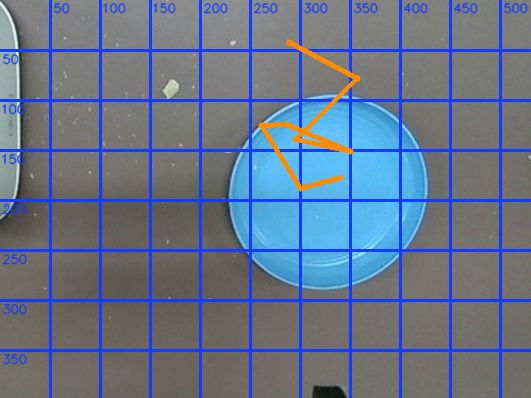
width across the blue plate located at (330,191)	19.9 cm.
